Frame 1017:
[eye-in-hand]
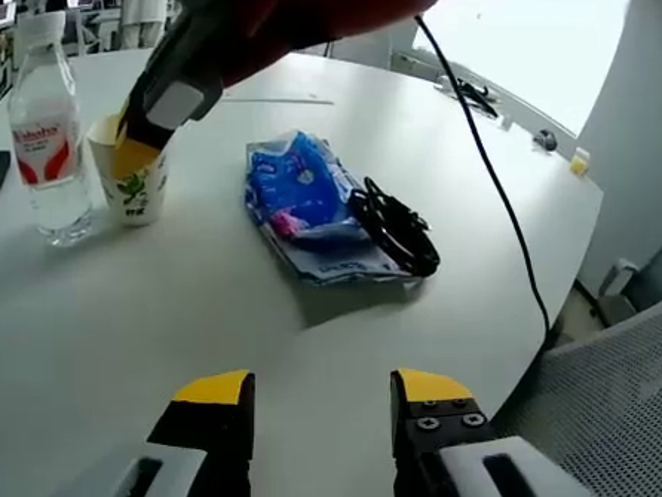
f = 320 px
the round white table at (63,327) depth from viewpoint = 14.4 cm
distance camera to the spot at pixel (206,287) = 20.9 cm
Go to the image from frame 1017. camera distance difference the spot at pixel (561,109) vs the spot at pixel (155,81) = 161.8 cm
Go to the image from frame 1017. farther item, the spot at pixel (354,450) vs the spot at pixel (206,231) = The spot at pixel (206,231)
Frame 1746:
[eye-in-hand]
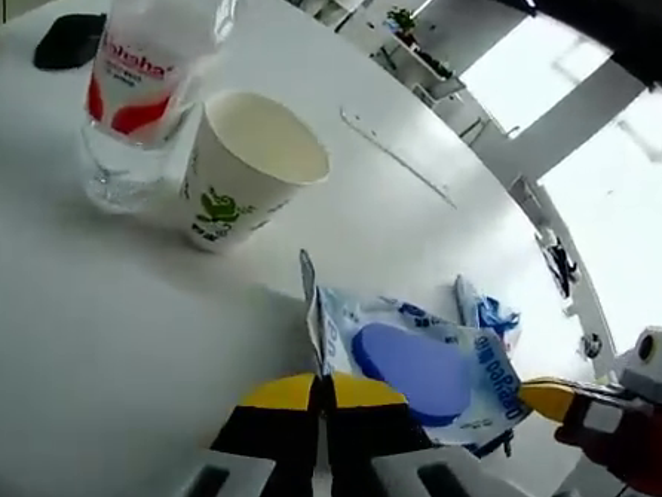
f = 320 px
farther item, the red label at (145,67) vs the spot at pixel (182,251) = The spot at pixel (182,251)
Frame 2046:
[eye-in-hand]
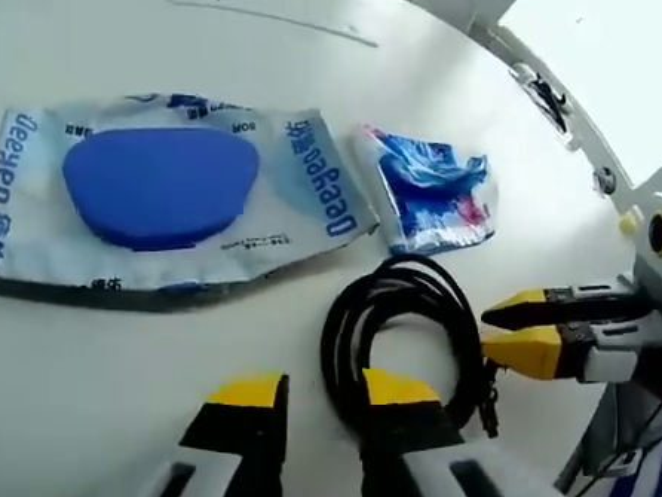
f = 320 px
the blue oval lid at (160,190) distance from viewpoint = 13.4 cm
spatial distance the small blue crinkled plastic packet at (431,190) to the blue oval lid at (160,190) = 18.3 cm
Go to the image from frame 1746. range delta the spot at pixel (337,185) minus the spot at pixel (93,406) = 22.5 cm
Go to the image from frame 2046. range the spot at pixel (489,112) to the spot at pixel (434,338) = 47.5 cm
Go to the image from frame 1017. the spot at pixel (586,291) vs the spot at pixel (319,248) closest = The spot at pixel (319,248)
